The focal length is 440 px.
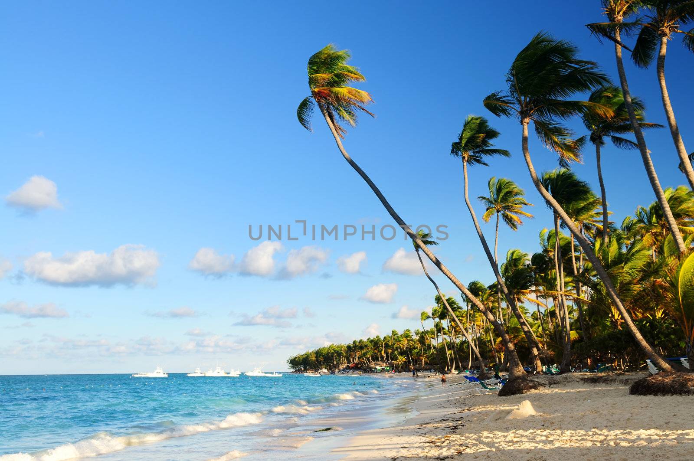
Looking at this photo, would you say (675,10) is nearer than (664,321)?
Yes

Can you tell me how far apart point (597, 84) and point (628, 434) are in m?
12.4

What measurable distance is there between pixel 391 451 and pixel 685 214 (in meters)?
27.2

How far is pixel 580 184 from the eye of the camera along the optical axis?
22.5 m

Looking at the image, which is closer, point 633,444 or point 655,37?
point 633,444

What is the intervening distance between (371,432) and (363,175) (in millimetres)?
9513

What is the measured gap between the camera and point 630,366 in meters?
20.6

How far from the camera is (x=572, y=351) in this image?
24.2 meters

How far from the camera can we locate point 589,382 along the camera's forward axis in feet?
53.9

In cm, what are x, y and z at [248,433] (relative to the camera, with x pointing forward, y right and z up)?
(1691, -375, -773)

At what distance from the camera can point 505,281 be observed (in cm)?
3072

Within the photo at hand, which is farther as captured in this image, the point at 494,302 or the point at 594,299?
the point at 494,302

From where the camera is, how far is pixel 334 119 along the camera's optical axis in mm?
18859

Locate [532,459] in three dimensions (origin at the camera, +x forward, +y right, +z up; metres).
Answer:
(6.94, 2.89, -3.57)

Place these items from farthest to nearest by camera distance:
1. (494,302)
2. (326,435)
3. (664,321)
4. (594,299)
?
(494,302)
(594,299)
(664,321)
(326,435)

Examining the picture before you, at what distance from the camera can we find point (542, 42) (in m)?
15.7

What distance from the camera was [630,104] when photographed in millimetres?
13781

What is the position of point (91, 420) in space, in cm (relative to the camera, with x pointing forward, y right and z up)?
(2606, -1498, -1111)

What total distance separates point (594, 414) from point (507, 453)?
11.7 ft

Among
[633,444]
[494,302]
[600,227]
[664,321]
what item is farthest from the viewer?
[494,302]

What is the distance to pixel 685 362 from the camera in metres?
13.7

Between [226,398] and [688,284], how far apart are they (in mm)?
36018

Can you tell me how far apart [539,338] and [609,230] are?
9.75m
